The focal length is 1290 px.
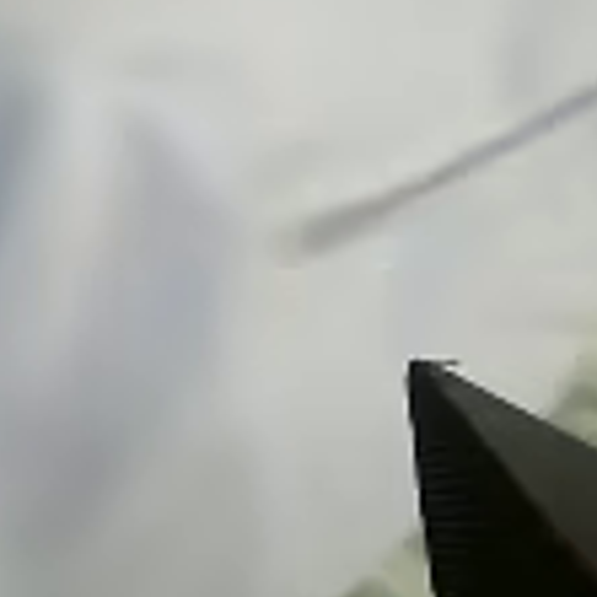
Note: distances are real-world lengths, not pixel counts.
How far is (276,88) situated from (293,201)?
0.031 meters

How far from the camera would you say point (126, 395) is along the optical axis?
12.67 inches

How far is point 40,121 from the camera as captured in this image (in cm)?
28.4

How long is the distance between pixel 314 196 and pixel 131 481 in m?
0.087

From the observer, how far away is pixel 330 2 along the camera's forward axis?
1.061 ft

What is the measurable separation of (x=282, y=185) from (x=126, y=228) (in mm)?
46

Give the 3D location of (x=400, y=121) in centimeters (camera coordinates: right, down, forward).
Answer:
(2.7, -4.8, 34.9)

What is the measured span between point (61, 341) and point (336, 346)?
0.278ft

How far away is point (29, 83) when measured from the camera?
28.0 cm

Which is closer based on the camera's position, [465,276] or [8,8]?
[8,8]

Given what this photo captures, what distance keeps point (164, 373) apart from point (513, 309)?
122mm

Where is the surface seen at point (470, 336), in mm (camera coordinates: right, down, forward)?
(50, 11, 390)

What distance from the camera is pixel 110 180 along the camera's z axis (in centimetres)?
30.0

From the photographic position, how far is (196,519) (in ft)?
1.143

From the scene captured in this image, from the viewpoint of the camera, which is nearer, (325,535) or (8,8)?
(8,8)

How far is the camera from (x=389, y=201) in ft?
1.165

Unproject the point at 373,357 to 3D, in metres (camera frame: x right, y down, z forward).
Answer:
(0.021, 0.016, 0.369)

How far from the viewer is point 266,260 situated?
0.335 m

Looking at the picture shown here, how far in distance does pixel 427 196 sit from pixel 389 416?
0.214ft

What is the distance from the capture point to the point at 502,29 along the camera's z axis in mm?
362
